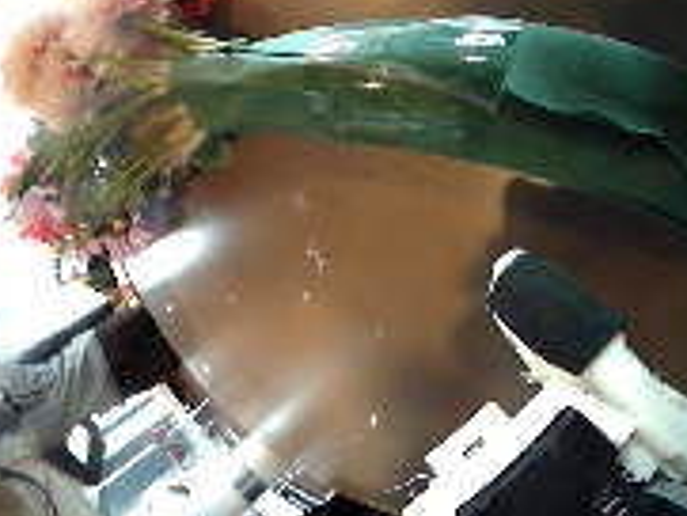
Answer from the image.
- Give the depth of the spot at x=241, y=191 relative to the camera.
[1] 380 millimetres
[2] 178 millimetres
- 2
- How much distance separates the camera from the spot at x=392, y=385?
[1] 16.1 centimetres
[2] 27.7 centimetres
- 1
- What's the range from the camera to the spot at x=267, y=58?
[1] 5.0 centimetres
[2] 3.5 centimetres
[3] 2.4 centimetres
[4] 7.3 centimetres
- 4
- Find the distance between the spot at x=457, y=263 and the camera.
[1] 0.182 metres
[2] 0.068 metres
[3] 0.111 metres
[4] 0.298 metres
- 3
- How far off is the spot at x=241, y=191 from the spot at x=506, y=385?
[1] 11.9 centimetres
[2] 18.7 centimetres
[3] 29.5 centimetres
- 2
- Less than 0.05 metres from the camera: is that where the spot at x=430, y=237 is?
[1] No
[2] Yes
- 1
